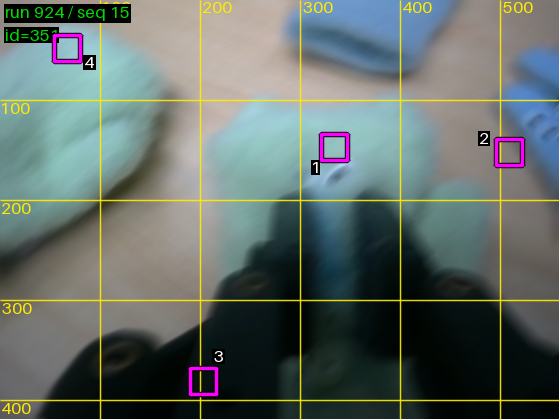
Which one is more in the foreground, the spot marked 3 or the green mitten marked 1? spot marked 3
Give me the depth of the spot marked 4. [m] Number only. 0.13
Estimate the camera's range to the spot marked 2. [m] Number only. 0.13
